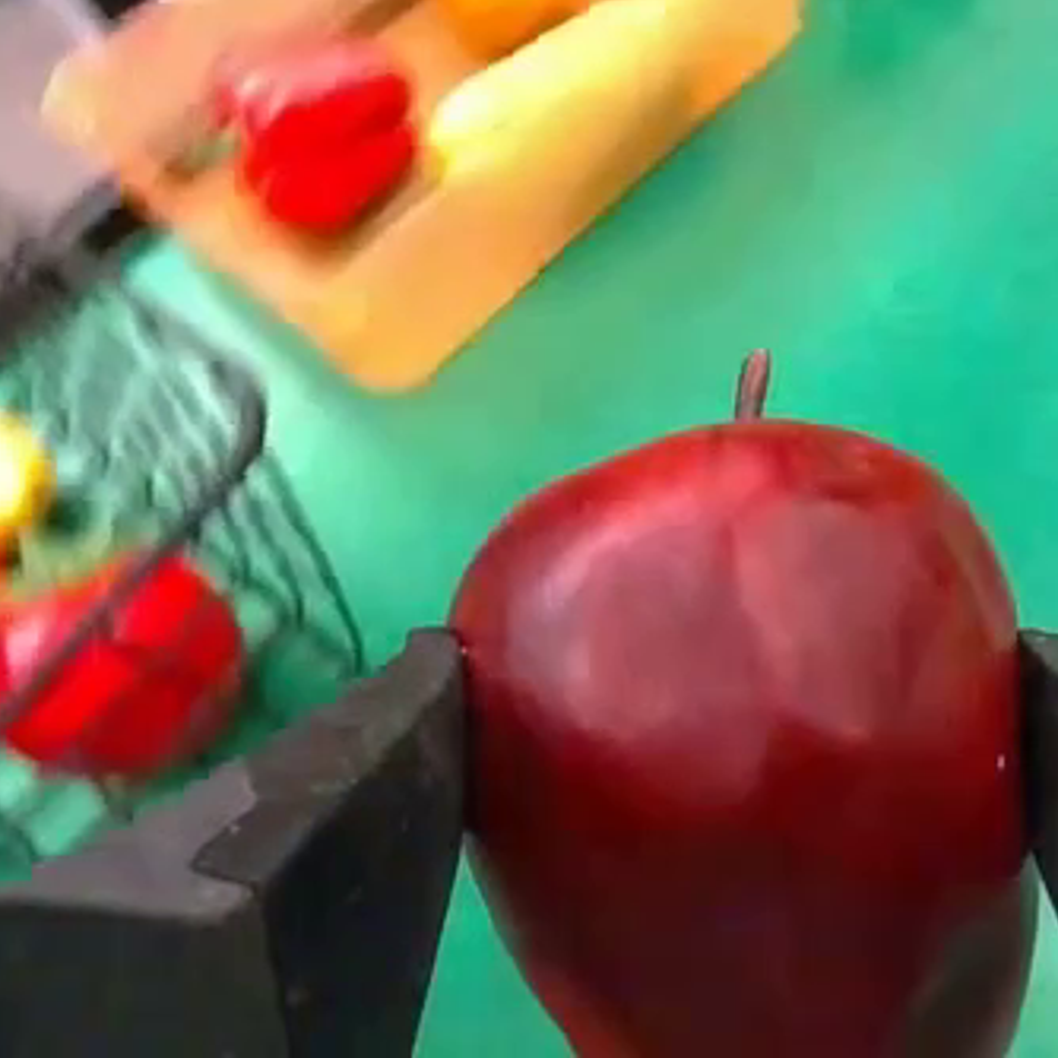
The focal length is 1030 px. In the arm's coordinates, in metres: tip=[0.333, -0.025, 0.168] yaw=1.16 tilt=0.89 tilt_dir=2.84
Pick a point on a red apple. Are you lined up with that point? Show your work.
Red apple: at (742, 723)
Spot straight below the gripper: (743, 676)
Offset right in the image ≈ -0.001 m
Offset up in the image ≈ -0.011 m
Image right, in the arm's axes = (cos(yaw), sin(yaw)) = (cos(1.16), sin(1.16)) = (0.399, 0.917)
Image up, in the arm's axes = (-sin(yaw), cos(yaw)) = (-0.917, 0.399)
Move = offset right * image right + offset up * image up = -0.001 * (0.399, 0.917) + (-0.011) * (-0.917, 0.399) = (0.010, -0.005) m
New position = tip + move = (0.333, -0.025) + (0.010, -0.005) = (0.343, -0.030) m
Length of the move = sqrt(0.010^2 + (-0.005)^2) = 0.011 m
Lined up (within 0.02 m)? 0.011 < 0.02, so yes
